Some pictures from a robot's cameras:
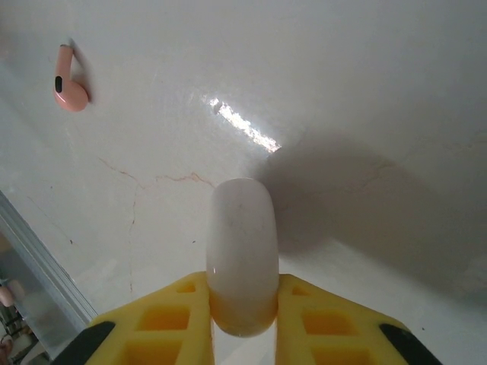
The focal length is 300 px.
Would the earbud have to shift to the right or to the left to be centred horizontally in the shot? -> Right
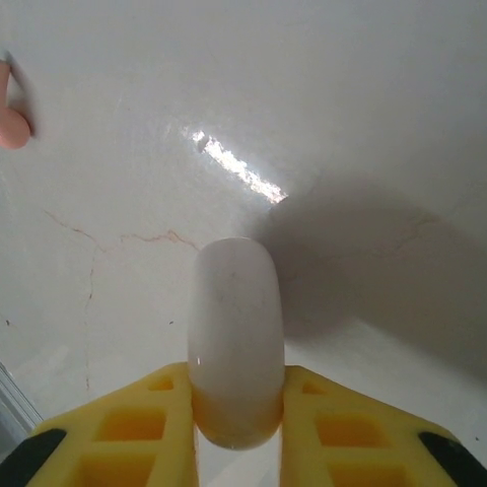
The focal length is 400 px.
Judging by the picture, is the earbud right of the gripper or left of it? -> Left
